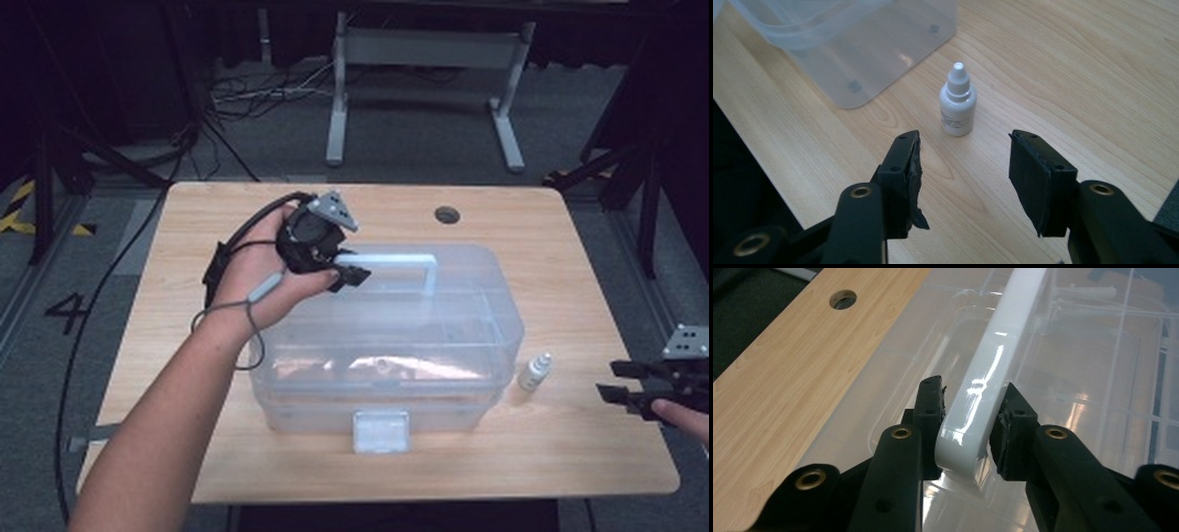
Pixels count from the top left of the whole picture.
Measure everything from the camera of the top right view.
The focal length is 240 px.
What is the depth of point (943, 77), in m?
0.26
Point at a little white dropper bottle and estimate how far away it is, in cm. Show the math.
Position in the image: (958, 102)
Edges: (940, 98), (976, 98)
Apparent size = 976 - 940 = 36 px
Real size: about 2.9 cm
Distance from the camera = focal length * real size / apparent size = 240 * 2.9 / 36 = 19.3 cm
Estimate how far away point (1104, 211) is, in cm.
5.8
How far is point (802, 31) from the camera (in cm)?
15.5
